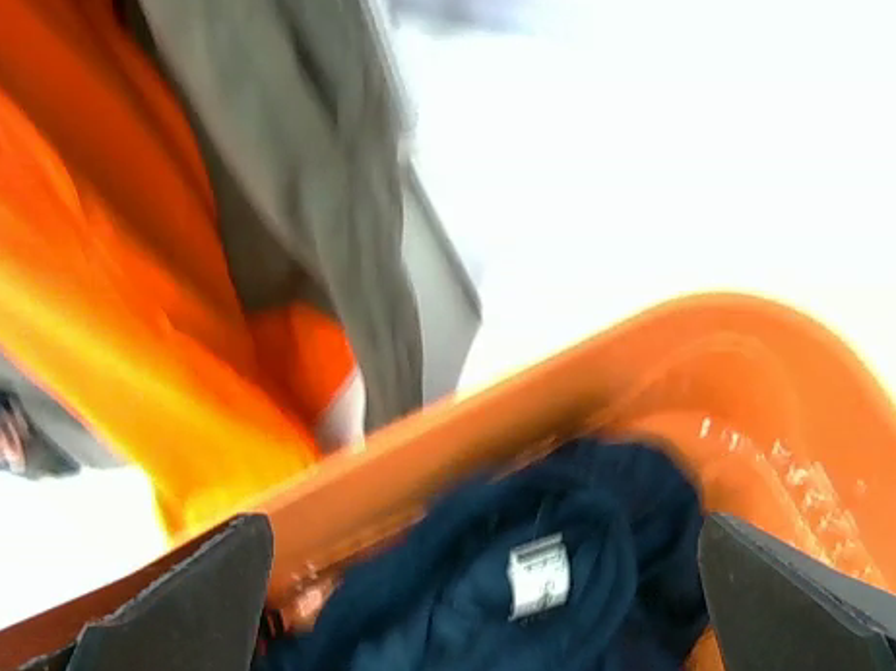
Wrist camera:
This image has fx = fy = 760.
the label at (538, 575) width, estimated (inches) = 1.1
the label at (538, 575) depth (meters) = 0.379
